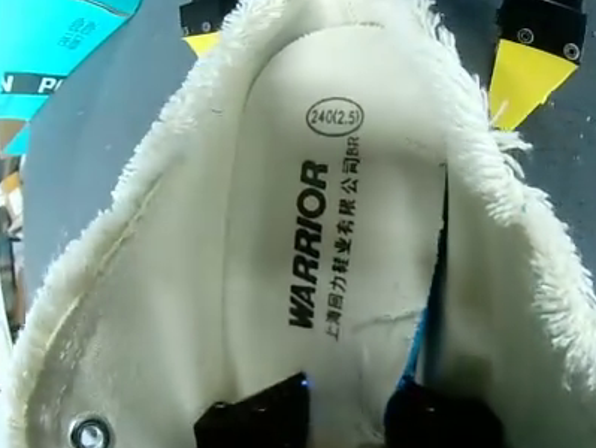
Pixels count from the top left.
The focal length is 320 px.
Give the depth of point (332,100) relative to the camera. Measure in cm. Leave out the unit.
9.0
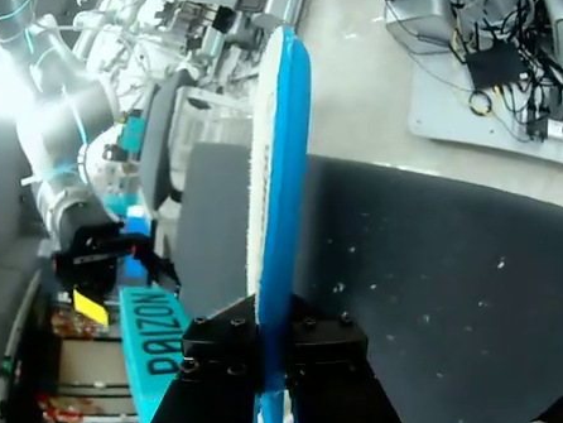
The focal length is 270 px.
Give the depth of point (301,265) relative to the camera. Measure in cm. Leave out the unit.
27.3
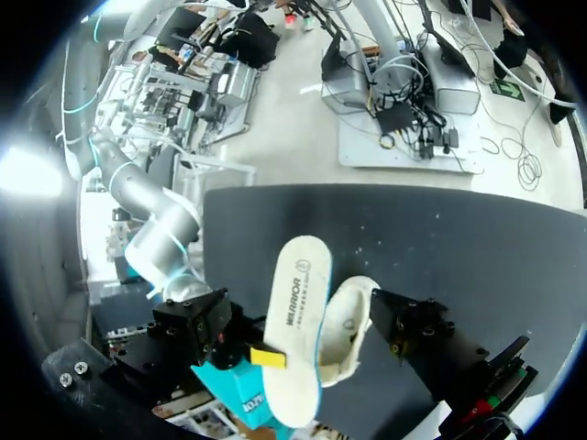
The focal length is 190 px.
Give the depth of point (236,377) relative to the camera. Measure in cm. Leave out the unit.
30.2
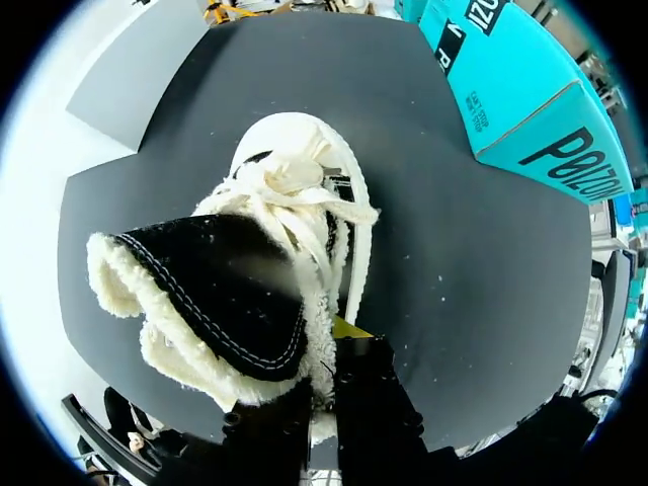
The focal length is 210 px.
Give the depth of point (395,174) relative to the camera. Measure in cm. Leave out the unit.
17.3
